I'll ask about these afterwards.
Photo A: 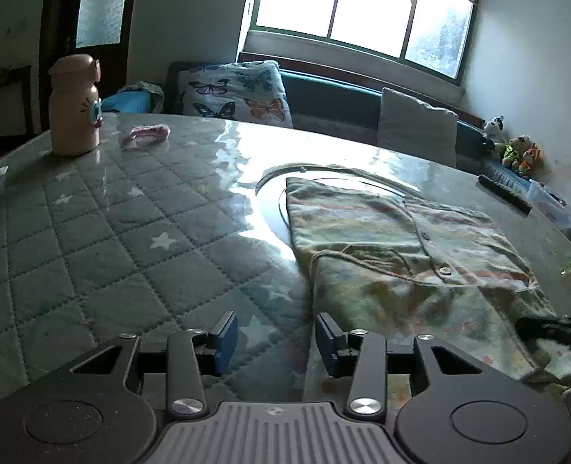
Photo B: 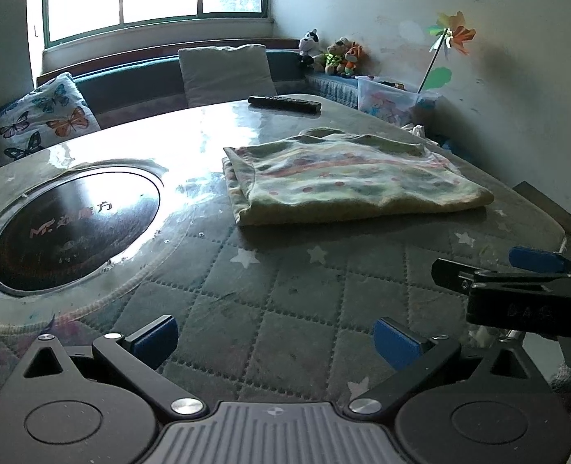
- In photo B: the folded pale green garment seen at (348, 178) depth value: 1.1 feet
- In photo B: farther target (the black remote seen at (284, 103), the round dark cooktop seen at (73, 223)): the black remote
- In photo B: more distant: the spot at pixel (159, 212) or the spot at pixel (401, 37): the spot at pixel (401, 37)
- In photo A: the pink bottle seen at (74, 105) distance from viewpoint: 1.1 feet
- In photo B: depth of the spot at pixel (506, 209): 1.2 feet
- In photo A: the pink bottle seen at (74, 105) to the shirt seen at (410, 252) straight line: 1.6 feet
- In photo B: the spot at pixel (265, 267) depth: 0.8 feet
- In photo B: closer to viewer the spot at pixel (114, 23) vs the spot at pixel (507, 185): the spot at pixel (507, 185)
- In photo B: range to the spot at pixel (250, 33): 7.9 feet
